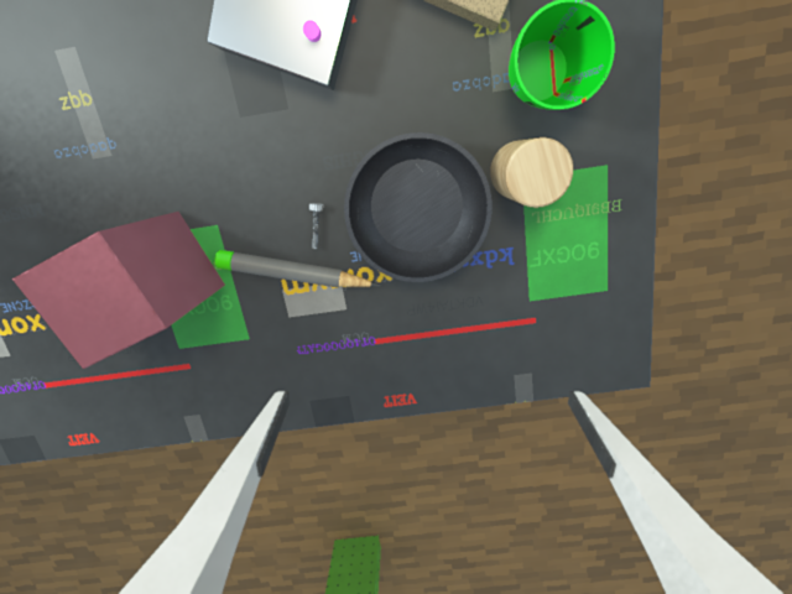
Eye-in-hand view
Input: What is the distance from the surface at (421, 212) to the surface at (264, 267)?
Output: Approx. 118 mm.
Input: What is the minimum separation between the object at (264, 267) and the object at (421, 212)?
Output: Approx. 21 mm.
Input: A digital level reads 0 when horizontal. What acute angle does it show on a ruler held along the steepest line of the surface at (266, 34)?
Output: Approx. 0°.
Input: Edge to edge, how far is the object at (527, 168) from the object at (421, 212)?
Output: Approx. 7 mm.
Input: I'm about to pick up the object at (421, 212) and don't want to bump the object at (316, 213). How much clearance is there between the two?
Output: Approx. 24 mm.
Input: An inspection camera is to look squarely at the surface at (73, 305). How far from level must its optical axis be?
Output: Approx. 90°.
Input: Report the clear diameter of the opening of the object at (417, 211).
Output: Approx. 88 mm.
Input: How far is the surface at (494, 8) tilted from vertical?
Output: Approx. 90°.
